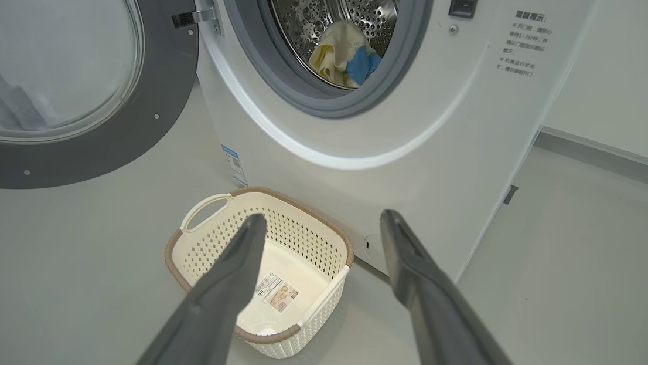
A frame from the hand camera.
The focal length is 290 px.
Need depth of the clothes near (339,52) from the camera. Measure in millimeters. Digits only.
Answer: 529
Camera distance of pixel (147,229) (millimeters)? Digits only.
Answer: 704
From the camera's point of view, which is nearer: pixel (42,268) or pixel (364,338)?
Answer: pixel (364,338)
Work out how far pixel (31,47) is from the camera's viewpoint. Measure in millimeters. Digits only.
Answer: 339
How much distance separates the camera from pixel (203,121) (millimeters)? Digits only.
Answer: 1099
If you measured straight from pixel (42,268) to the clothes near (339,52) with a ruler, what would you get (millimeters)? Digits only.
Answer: 804
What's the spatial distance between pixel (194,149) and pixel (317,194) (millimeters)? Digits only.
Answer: 595
